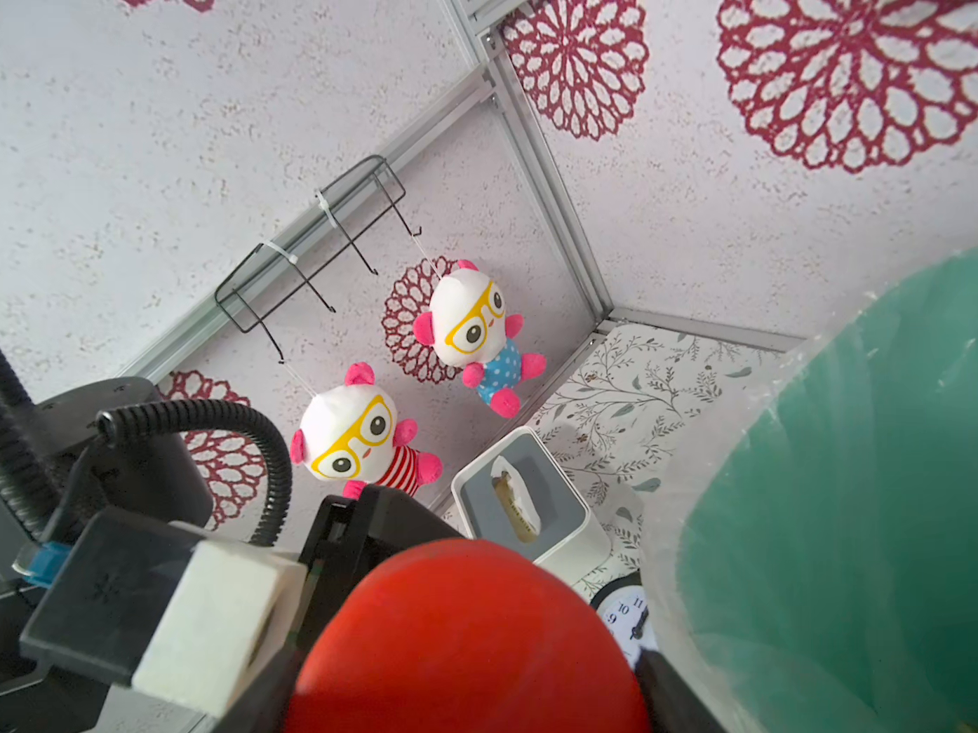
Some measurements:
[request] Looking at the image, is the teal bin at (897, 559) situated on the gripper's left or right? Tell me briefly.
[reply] The answer is right.
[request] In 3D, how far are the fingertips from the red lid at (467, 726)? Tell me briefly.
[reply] 1.8cm from the fingertips.
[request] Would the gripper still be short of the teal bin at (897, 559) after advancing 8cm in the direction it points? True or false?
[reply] True
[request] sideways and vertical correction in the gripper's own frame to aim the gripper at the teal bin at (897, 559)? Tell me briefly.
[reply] Move 21.3cm right and 7.9cm down.
